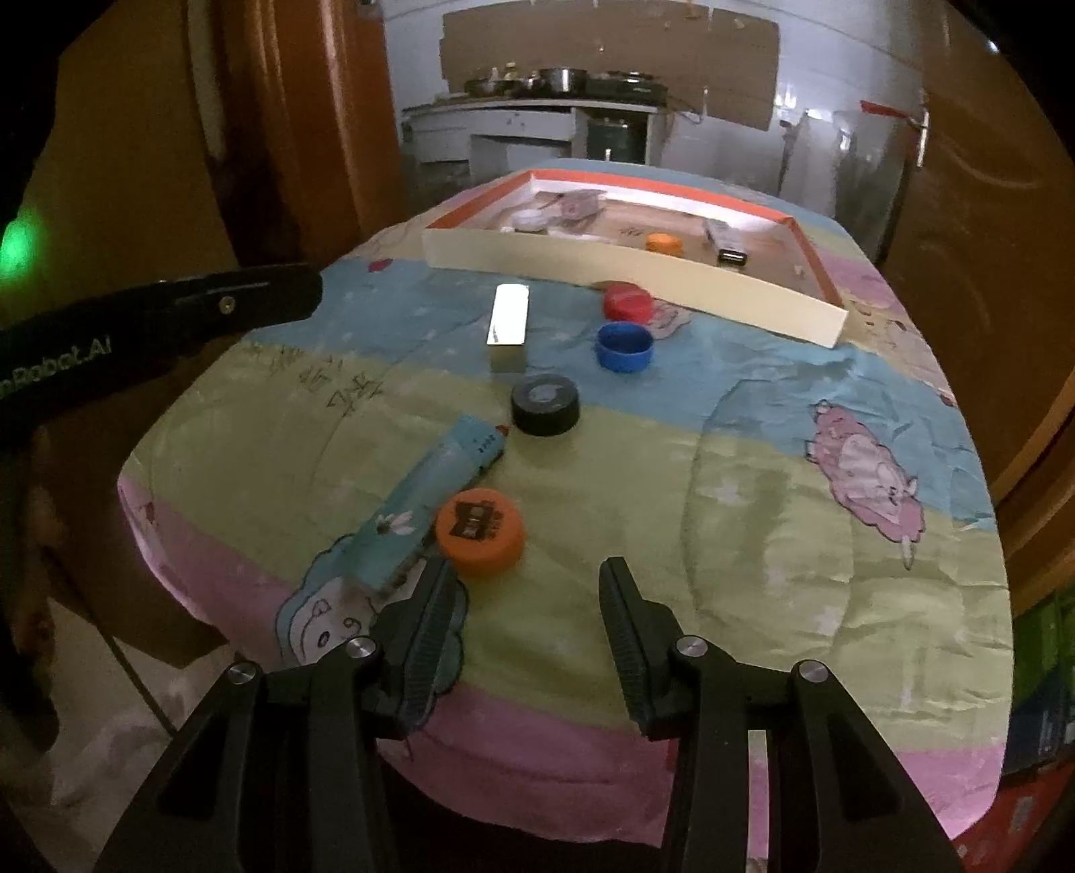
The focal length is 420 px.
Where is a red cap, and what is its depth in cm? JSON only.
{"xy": [629, 301], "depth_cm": 22.7}
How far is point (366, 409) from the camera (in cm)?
19.3
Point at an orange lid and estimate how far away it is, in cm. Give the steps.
Pixel: (479, 526)
Edges: (438, 542), (521, 521)
Span in the image = √((521 - 438)² + (542 - 521)²) = 86 px
True span ≈ 2.9 cm
Depth = focal length × true span / span in the image = 420 × 2.9 / 86 = 14.2 cm
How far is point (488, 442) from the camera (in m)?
0.166
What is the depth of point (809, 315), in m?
0.206
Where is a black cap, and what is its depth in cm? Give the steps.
Pixel: (546, 398)
Edges: (511, 407), (579, 402)
Span in the image = √((579 - 511)² + (407 - 402)²) = 68 px
True span ≈ 2.9 cm
Depth = focal length × true span / span in the image = 420 × 2.9 / 68 = 17.9 cm
